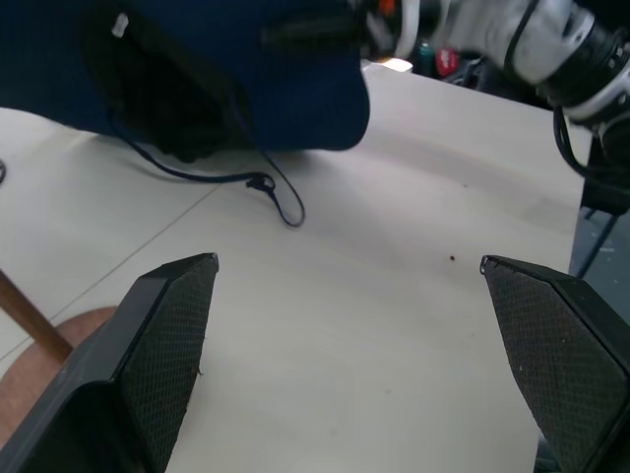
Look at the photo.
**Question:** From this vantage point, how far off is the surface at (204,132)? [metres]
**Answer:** 0.41 m

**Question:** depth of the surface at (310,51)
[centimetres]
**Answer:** 30 cm

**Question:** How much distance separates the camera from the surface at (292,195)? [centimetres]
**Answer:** 43 cm

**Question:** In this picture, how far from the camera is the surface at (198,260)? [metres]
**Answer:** 0.09 m

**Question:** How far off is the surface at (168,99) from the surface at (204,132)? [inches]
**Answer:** 2 in

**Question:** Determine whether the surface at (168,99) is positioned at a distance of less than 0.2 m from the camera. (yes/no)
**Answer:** No

